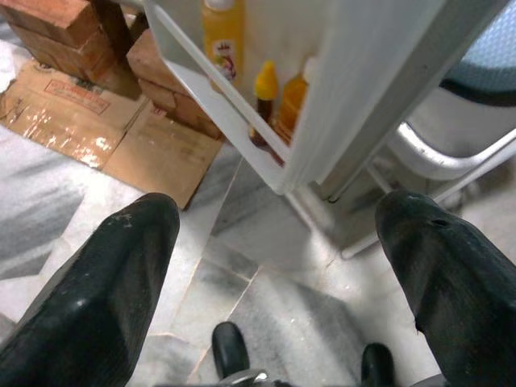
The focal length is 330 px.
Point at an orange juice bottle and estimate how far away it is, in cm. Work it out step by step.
Position in the image: (222, 15)
Opposite edges: (204, 42), (243, 42)
Apparent size = 243 - 204 = 39 px
Physical size ~ 5.2 cm
Distance from the camera = focal length * physical size / apparent size = 330 * 5.2 / 39 = 44.0 cm
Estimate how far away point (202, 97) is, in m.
0.533
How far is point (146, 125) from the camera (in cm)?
86.9
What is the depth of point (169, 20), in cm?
44.9
